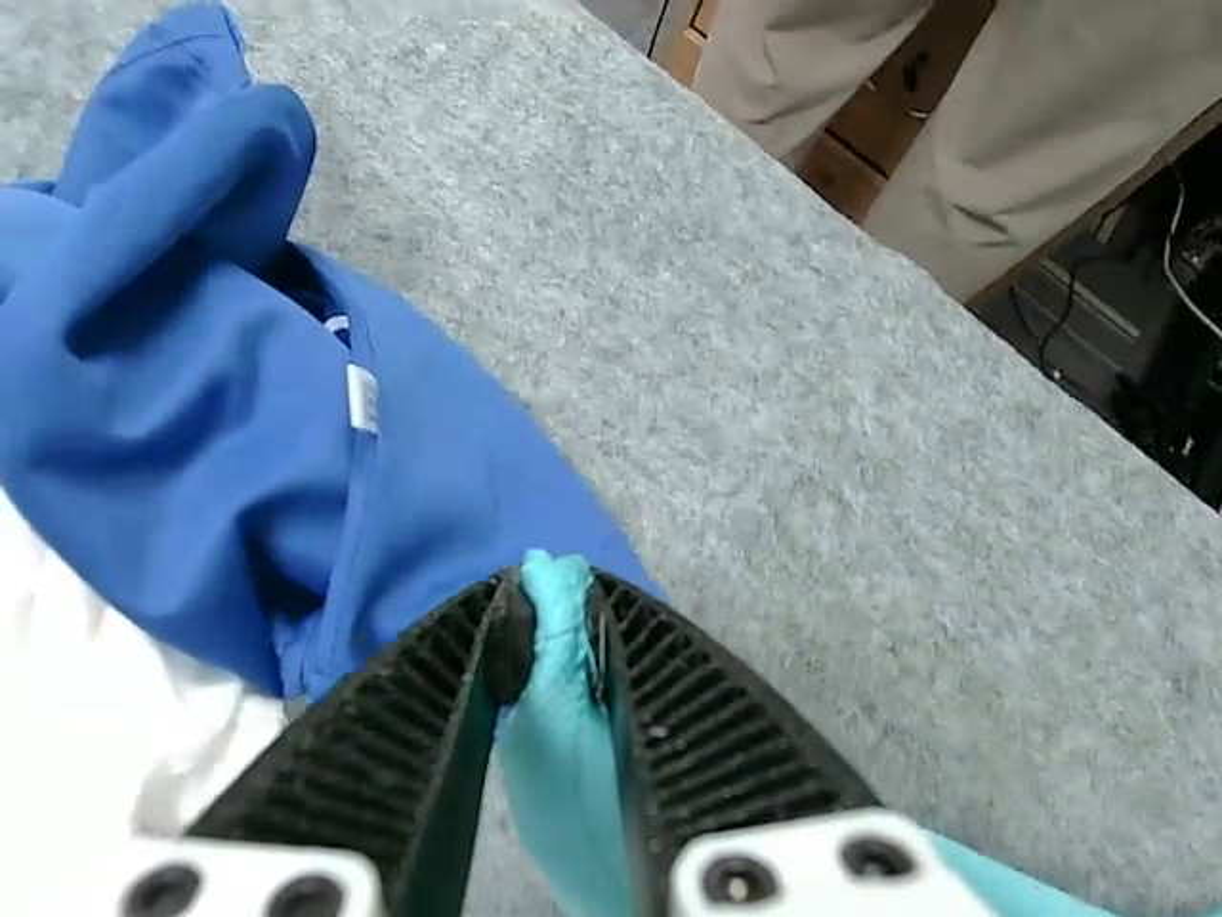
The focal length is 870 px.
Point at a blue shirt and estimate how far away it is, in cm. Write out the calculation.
Position in the image: (193, 423)
Endpoints: (66, 560), (407, 305)
Size in the image = √((407 − 66)² + (560 − 305)²) = 426 px
Physical size ≈ 9.6 cm
Depth = focal length × physical size / size in the image = 870 × 9.6 / 426 = 19.6 cm
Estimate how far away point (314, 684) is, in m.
0.183
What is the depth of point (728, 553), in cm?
25.9
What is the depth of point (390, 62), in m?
0.299
